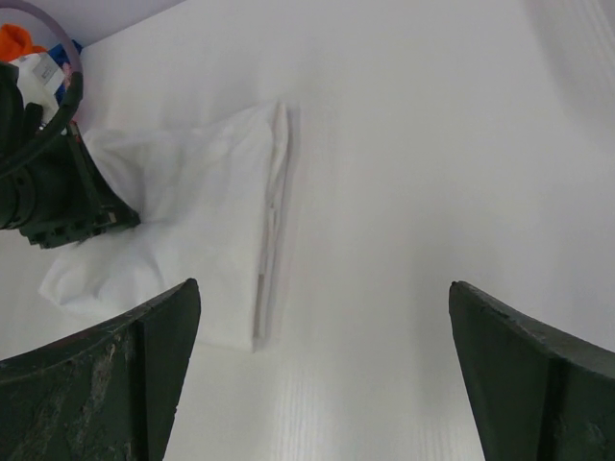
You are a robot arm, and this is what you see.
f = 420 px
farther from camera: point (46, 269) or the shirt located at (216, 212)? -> point (46, 269)
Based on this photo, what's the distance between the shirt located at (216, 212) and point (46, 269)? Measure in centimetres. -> 26.9 centimetres
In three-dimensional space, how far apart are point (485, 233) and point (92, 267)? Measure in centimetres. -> 38.9 centimetres
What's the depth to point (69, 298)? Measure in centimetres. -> 45.0 centimetres
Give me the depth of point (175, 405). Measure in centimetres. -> 12.8 centimetres
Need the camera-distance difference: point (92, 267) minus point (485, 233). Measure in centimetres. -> 15.9 centimetres
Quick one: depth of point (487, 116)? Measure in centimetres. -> 31.8 centimetres
